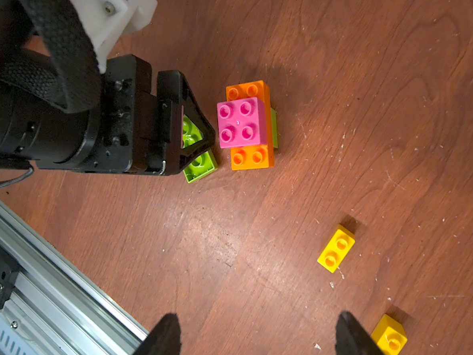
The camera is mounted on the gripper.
In the photo, the pink block at column 247, row 124 is found to the left of the gripper.
Judging by the wrist camera, the tool tip reaches alignment with the pink block at column 247, row 124 by moving up.
Only counting the approach direction, the pink block at column 247, row 124 is forward of the fingertip plane by 12.5 centimetres.
